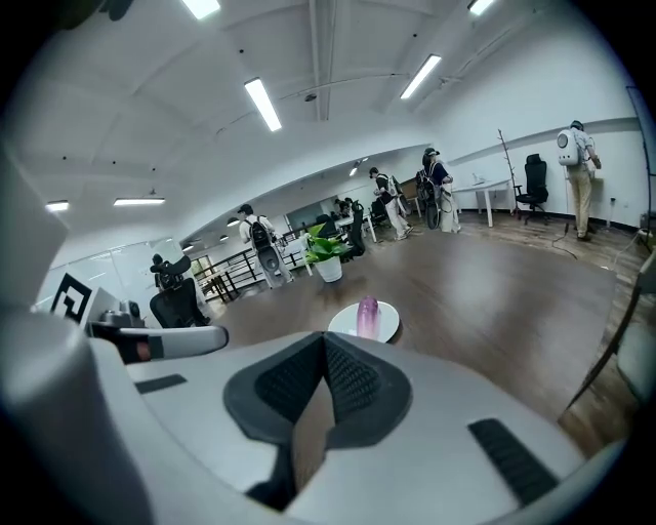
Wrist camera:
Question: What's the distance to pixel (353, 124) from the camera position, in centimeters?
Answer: 317.6

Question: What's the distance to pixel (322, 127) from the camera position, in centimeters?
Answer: 316.4

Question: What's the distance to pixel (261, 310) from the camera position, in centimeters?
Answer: 59.5

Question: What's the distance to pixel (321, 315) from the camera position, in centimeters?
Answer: 42.4

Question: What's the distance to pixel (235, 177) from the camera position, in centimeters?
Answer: 332.4

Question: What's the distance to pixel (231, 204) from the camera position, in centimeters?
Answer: 355.6

